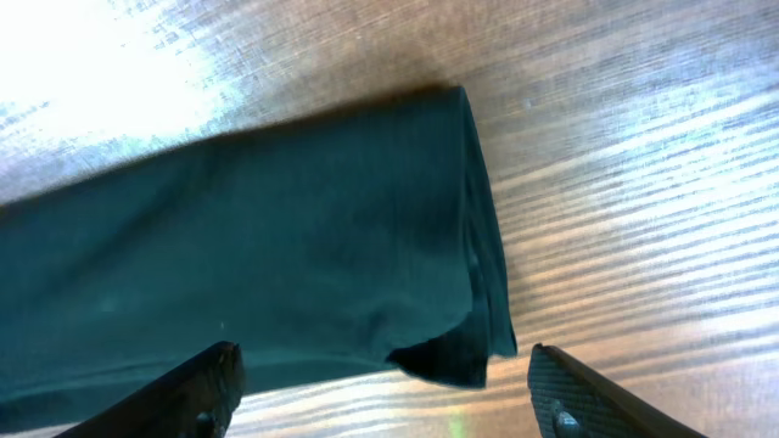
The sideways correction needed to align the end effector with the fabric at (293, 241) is 4.0cm left.
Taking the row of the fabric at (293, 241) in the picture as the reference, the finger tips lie below it.
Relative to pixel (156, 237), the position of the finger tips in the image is lower.
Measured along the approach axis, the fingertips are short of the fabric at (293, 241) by 7.8cm.
